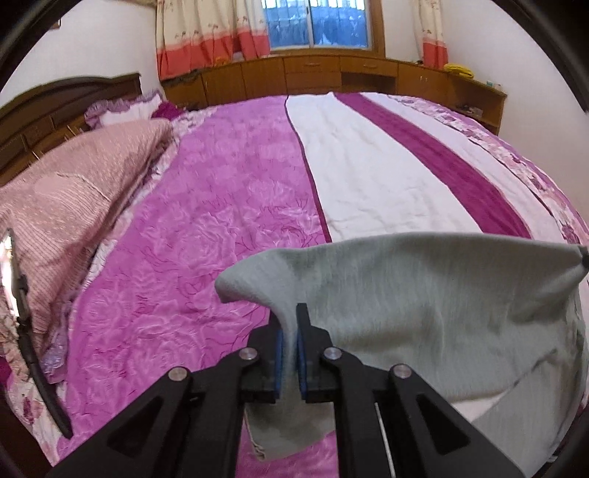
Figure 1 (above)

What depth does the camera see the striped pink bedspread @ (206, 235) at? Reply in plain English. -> Approximately 342 millimeters.
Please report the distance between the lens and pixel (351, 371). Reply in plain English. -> It's roughly 61 millimeters from the lens.
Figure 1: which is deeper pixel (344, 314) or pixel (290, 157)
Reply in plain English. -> Pixel (290, 157) is deeper.
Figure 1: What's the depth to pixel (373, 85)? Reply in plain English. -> 1657 millimeters from the camera.
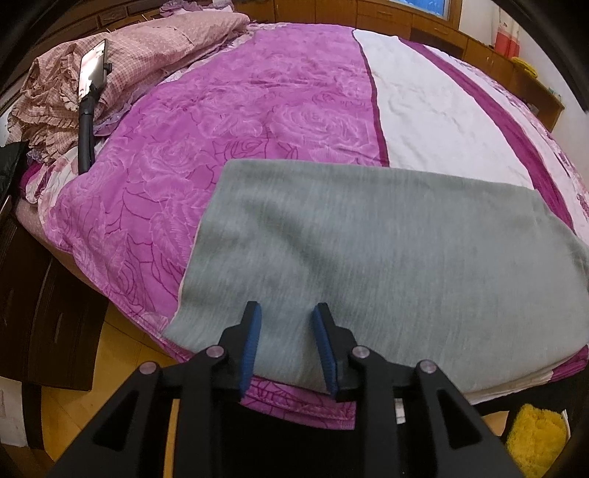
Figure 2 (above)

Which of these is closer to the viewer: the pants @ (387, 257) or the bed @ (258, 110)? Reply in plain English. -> The pants sits closer.
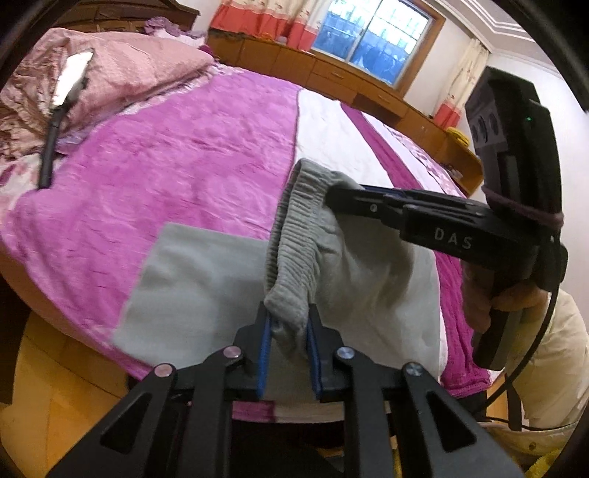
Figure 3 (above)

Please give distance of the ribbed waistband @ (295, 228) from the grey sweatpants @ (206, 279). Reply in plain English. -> About 102 millimeters apart.
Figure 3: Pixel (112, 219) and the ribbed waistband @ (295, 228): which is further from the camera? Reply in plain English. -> Pixel (112, 219) is further.
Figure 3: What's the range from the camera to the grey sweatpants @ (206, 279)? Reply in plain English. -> About 193 millimeters.
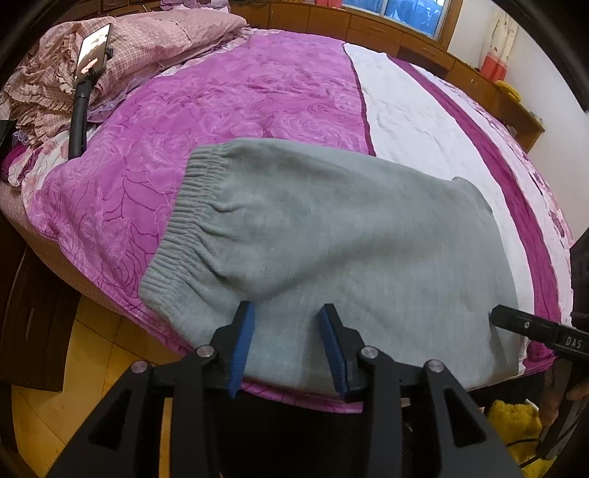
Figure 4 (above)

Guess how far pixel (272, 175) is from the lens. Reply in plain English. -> I'd estimate 141 millimeters.
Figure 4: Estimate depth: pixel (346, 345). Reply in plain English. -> 80 millimeters, roughly.
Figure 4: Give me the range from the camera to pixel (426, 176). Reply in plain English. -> I'd estimate 167 millimeters.
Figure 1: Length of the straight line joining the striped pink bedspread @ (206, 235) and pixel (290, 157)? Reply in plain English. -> About 278 millimeters apart.
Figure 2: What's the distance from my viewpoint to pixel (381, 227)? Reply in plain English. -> About 134 millimeters from the camera.
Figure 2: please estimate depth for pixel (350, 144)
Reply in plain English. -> Depth: 183 millimeters.
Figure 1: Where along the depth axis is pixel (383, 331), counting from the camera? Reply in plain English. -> 129 millimeters, roughly.
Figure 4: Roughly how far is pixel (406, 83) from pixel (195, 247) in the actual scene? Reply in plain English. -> Approximately 764 millimeters.
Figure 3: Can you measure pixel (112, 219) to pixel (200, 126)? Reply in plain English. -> roughly 324 millimeters
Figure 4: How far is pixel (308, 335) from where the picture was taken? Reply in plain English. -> About 112 millimeters.
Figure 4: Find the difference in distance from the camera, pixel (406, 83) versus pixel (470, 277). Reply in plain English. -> About 340 millimeters.
